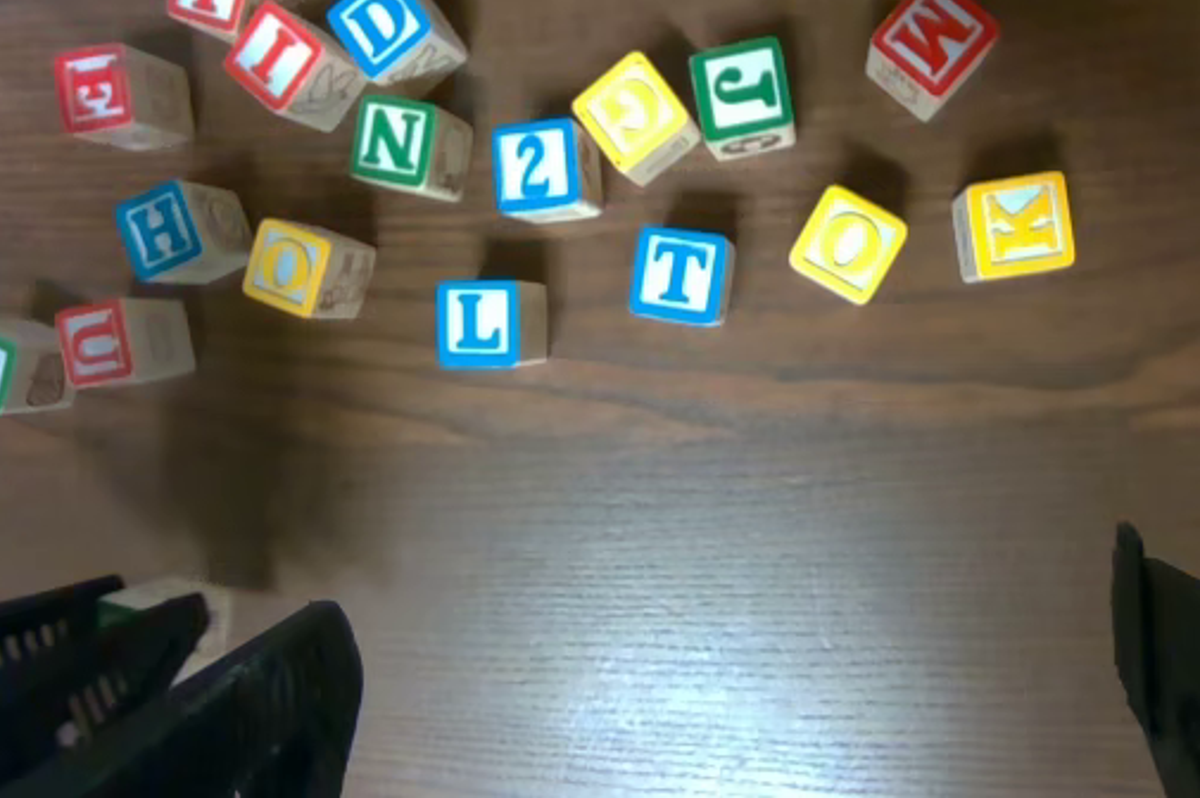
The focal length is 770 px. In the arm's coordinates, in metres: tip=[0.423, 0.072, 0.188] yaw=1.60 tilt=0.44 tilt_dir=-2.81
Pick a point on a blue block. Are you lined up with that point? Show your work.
Blue block: pixel (680, 286)
Spot straight below the gripper: (787, 457)
Offset right in the picture ≈ -0.035 m
Offset up in the picture ≈ 0.061 m
Picture right, in the arm's axes = (cos(yaw), sin(yaw)) = (cos(1.60), sin(1.60)) = (-0.029, 1.000)
Picture up, in the arm's axes = (-sin(yaw), cos(yaw)) = (-1.000, -0.029)
Move = offset right * picture right + offset up * picture up = -0.035 * (-0.029, 1.000) + 0.061 * (-1.000, -0.029) = (-0.060, -0.037) m
Target = tip + move = (0.423, 0.072) + (-0.060, -0.037) = (0.363, 0.035) m
Distance to move = sqrt((-0.060)^2 + (-0.037)^2) = 0.070 m
Lined up (within 0.02 m)? 0.070 >= 0.02, so no
